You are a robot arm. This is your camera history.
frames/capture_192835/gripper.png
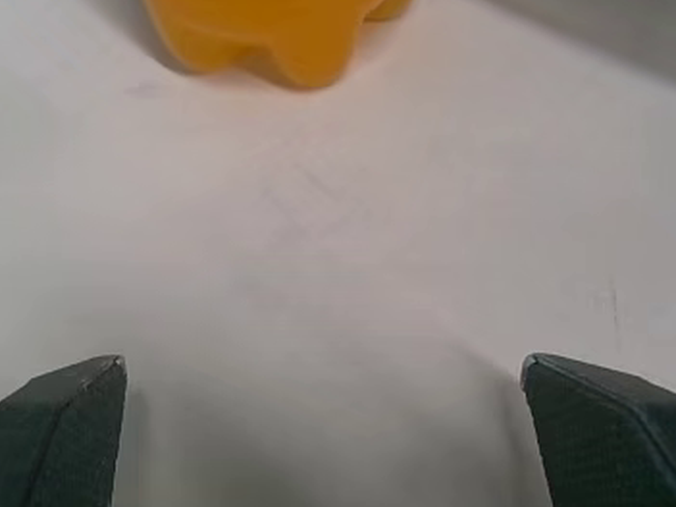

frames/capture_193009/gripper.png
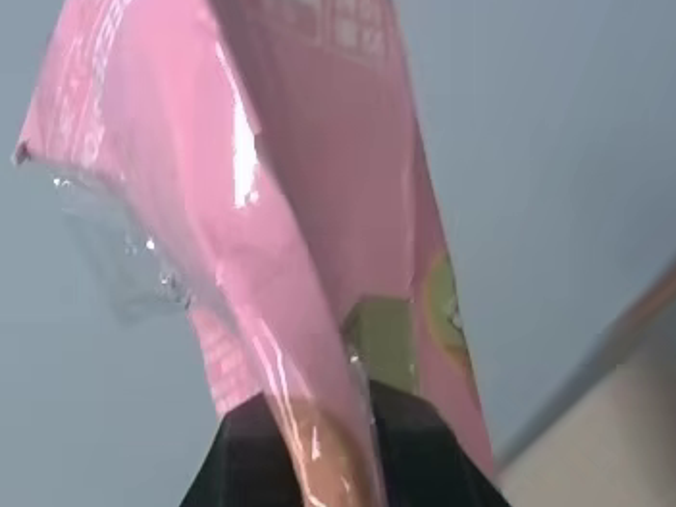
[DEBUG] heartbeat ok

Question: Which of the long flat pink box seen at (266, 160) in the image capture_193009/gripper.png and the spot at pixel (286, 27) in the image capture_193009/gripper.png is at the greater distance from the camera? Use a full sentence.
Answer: Of the long flat pink box seen at (266, 160) in the image capture_193009/gripper.png and the spot at pixel (286, 27) in the image capture_193009/gripper.png, the more remote from the camera is the spot at pixel (286, 27) in the image capture_193009/gripper.png.

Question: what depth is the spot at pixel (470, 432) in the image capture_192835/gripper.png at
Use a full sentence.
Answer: The spot at pixel (470, 432) in the image capture_192835/gripper.png sits 10.5 cm from the camera.

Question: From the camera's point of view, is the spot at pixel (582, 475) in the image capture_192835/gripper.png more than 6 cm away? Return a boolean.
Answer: True

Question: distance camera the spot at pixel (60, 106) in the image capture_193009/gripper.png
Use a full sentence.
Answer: In camera coordinates, the spot at pixel (60, 106) in the image capture_193009/gripper.png has a depth of 13.1 cm.

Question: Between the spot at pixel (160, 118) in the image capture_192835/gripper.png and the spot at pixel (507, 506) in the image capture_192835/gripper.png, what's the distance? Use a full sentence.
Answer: Measured in 3D, the distance from the spot at pixel (160, 118) in the image capture_192835/gripper.png to the spot at pixel (507, 506) in the image capture_192835/gripper.png is 9.7 cm.

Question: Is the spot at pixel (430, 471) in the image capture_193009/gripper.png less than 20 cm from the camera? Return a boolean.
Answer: True

